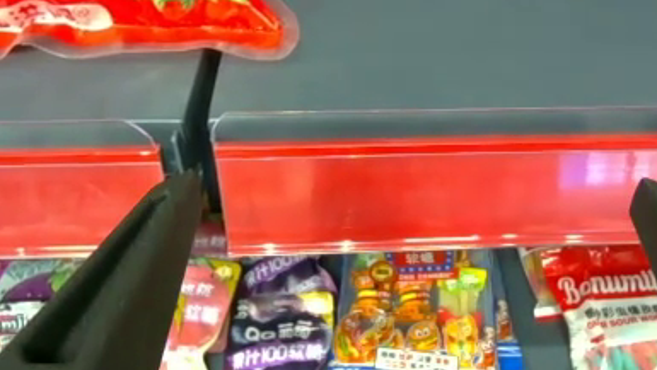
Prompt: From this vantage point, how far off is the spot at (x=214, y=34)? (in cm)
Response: Approximately 19.3 cm.

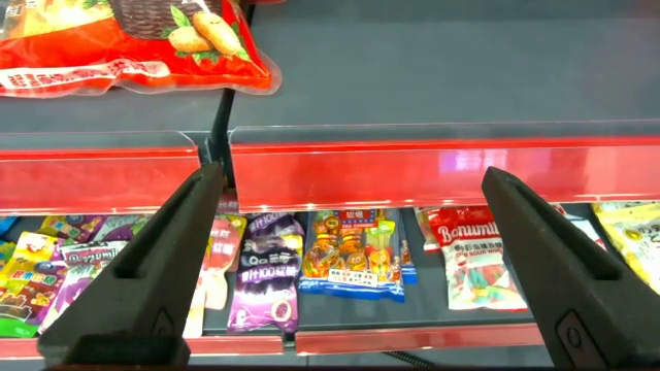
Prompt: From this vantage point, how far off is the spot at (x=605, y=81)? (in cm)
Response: Approximately 20.5 cm.

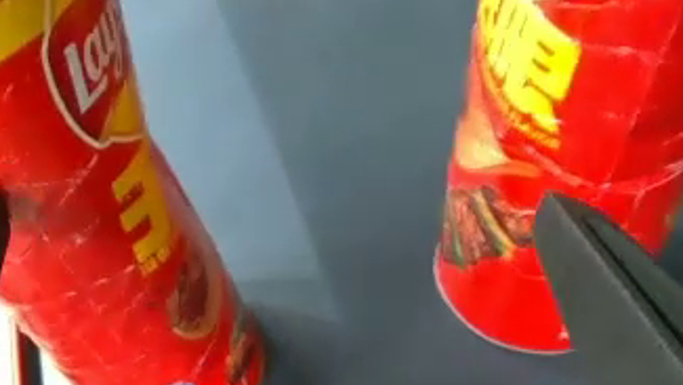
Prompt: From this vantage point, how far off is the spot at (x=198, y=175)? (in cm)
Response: Approximately 30.9 cm.

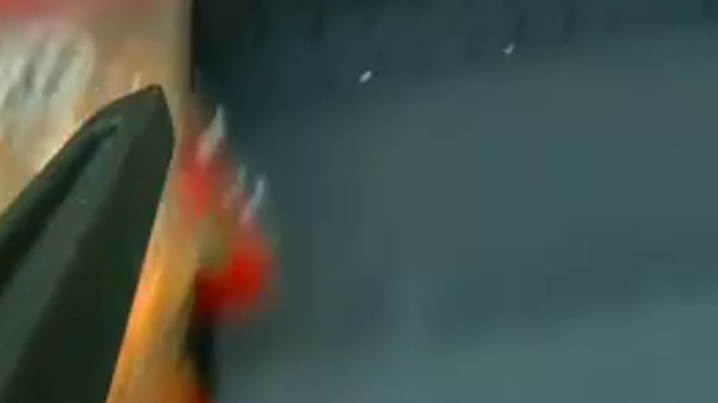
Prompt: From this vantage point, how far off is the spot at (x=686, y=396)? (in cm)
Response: Approximately 29.4 cm.

